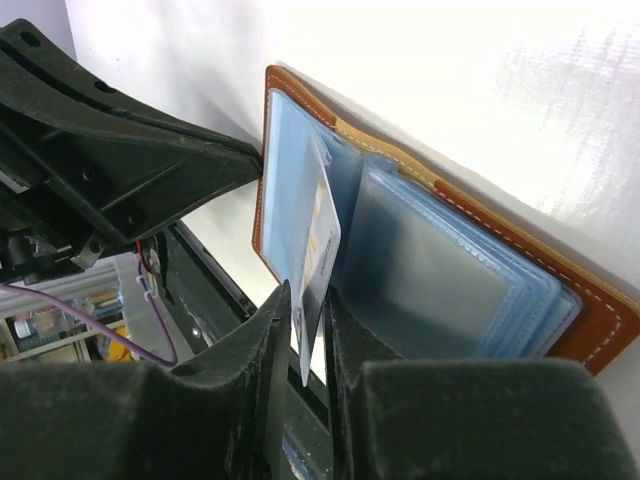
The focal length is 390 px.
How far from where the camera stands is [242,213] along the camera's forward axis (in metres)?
0.24

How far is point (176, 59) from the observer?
261 millimetres

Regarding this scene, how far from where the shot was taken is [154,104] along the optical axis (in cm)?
32.2

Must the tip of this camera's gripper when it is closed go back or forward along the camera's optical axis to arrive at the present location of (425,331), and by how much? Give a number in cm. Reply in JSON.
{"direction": "back", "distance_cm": 2.8}

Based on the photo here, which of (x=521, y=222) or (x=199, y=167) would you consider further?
(x=199, y=167)

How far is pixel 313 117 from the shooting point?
0.15 metres

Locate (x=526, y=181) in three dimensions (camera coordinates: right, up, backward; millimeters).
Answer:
(51, 15, -97)

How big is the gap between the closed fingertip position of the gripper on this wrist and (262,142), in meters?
0.09

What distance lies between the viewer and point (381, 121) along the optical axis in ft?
0.43

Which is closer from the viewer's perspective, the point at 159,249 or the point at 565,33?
the point at 565,33

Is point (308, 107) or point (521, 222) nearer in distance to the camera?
point (521, 222)

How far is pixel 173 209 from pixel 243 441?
0.539 feet

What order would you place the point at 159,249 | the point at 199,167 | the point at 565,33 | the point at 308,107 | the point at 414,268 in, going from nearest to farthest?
the point at 565,33
the point at 414,268
the point at 308,107
the point at 199,167
the point at 159,249

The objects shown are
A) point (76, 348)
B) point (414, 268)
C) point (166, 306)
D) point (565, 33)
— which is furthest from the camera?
point (76, 348)

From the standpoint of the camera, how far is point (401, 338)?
0.13 meters

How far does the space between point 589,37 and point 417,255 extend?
6.4 cm

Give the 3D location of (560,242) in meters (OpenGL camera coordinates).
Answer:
(0.058, 0.000, -0.094)

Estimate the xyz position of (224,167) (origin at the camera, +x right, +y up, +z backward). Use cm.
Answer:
(-4.7, 3.6, -18.9)

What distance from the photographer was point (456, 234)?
10.3cm

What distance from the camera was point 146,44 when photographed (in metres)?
0.30

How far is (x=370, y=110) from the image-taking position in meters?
0.13

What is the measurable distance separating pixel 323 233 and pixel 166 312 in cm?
42.4

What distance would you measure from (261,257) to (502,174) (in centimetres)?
14.5

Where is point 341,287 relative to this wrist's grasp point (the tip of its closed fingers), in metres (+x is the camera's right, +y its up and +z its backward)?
(0.013, 0.002, -0.001)

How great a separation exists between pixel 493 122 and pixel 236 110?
0.487 feet

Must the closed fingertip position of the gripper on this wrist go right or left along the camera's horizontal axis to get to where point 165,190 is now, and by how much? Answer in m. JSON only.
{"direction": "left", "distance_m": 0.073}

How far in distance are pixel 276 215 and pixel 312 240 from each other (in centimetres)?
4.9
